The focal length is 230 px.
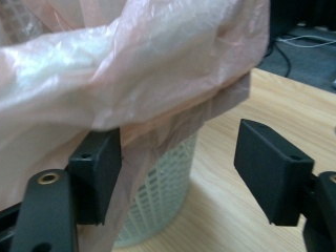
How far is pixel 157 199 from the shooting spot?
8.84 inches

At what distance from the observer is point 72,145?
0.10 m

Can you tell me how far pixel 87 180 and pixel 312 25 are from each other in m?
2.33

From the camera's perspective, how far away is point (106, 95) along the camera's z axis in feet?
0.29

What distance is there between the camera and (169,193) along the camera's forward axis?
0.24 metres

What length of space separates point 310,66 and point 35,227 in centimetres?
185.6

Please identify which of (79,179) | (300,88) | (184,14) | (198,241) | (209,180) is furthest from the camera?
(300,88)

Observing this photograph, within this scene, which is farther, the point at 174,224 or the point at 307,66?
the point at 307,66

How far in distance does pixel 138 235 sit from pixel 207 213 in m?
0.09

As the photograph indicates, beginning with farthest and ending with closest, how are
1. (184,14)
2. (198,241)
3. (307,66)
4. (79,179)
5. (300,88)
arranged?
1. (307,66)
2. (300,88)
3. (198,241)
4. (184,14)
5. (79,179)

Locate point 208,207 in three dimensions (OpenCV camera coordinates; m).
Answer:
(0.051, 0.104, 0.293)

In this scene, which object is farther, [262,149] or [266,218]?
[266,218]

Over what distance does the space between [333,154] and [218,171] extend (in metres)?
0.17

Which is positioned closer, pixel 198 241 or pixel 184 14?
pixel 184 14

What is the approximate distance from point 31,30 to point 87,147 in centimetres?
25.8

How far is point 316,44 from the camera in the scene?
5.760 feet

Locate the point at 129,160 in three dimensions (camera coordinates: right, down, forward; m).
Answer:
(-0.021, 0.018, 0.121)

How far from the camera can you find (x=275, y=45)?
1.81 metres

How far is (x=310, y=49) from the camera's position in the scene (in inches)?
67.63

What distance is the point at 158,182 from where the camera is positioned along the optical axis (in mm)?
208

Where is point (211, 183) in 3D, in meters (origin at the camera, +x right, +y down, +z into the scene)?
(0.060, 0.079, 0.318)

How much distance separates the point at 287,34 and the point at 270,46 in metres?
0.26

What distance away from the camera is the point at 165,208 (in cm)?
24.8
